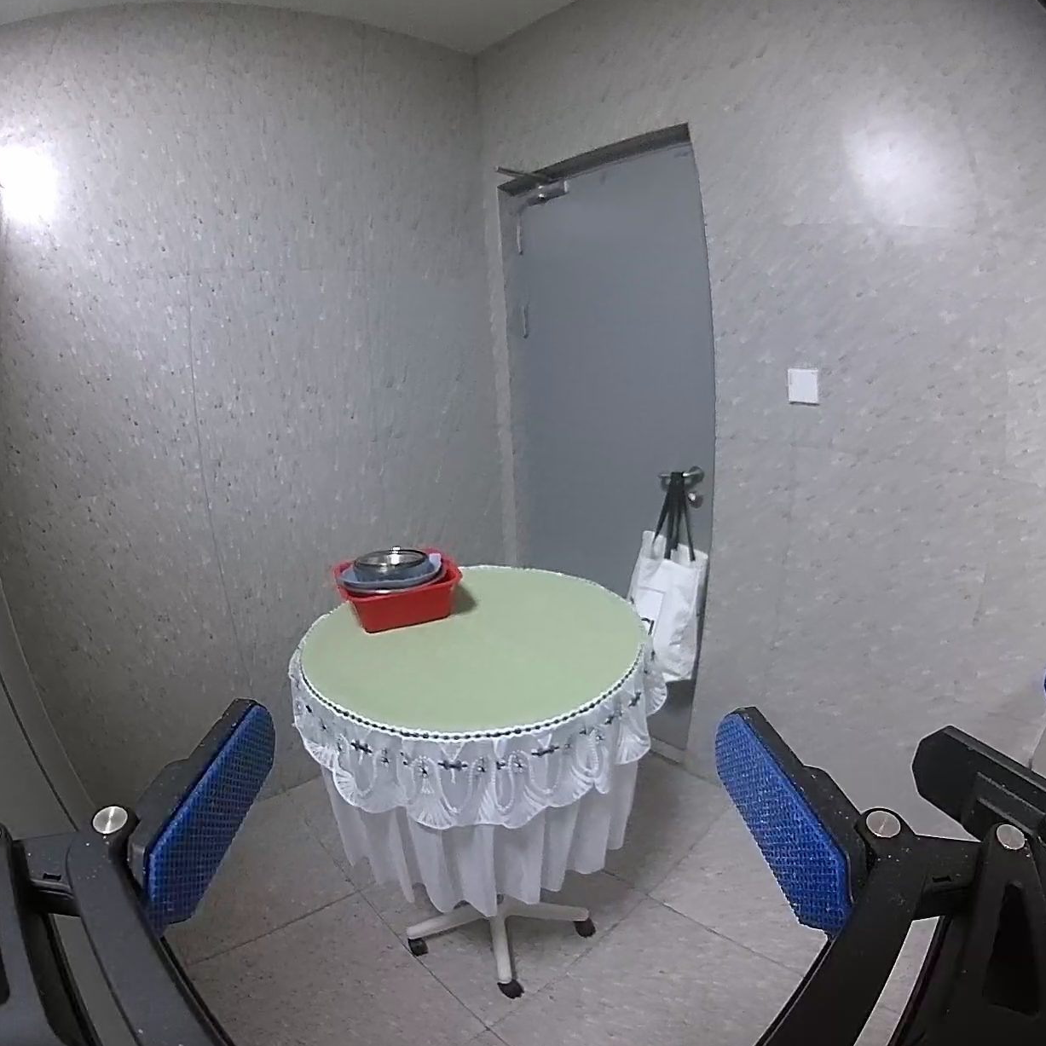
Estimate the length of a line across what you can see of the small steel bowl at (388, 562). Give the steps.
Real span ≈ 15.2 cm
Edge pixels: (353, 568), (428, 558)
Span in the image = √((428 − 353)² + (568 − 558)²) = 76 px
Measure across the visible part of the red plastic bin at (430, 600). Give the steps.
Real span ≈ 20.4 cm
Edge pixels: (342, 598), (453, 592)
Span in the image = √((453 − 342)² + (598 − 592)²) = 111 px
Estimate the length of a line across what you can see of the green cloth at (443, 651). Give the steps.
Real span ≈ 57.6 cm
Edge pixels: (300, 663), (645, 636)
Span in the image = √((645 − 300)² + (663 − 636)²) = 346 px
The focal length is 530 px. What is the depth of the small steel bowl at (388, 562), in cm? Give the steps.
Depth = focal length × real span ÷ span in the image = 530 × 15.2 ÷ 76 = 106.0 cm
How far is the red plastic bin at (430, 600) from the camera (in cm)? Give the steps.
Depth = focal length × real span ÷ span in the image = 530 × 20.4 ÷ 111 = 97.4 cm
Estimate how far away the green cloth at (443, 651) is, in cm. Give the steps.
Depth = focal length × real span ÷ span in the image = 530 × 57.6 ÷ 346 = 88.2 cm
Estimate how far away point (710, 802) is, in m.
1.55
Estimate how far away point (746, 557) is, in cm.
142.3
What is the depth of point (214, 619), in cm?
150.5
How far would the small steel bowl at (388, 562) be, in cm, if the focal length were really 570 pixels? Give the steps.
Depth = focal length × real span ÷ span in the image = 570 × 15.2 ÷ 76 = 114.0 cm
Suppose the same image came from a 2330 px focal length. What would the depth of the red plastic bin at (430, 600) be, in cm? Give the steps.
Depth = focal length × real span ÷ span in the image = 2330 × 20.4 ÷ 111 = 428.2 cm
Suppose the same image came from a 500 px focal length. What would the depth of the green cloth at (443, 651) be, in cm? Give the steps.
Depth = focal length × real span ÷ span in the image = 500 × 57.6 ÷ 346 = 83.2 cm
